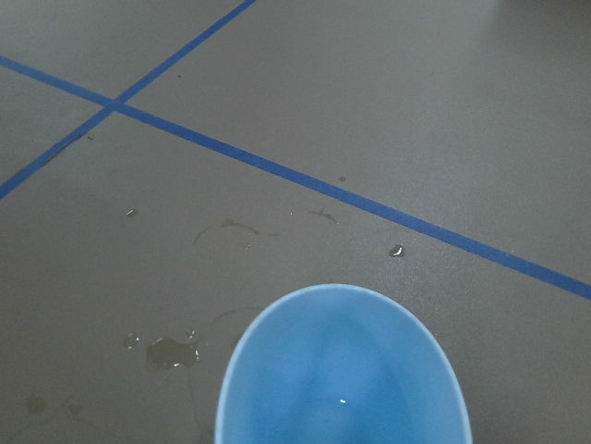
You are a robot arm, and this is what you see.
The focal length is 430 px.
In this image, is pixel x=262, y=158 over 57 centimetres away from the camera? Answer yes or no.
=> no
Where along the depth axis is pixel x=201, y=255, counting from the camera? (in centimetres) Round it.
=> approx. 25 centimetres
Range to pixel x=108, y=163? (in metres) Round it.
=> approx. 0.30 metres
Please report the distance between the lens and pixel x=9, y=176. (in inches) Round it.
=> approx. 11 inches
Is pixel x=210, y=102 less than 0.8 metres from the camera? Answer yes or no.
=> yes
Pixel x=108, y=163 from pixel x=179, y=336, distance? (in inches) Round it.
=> approx. 6 inches
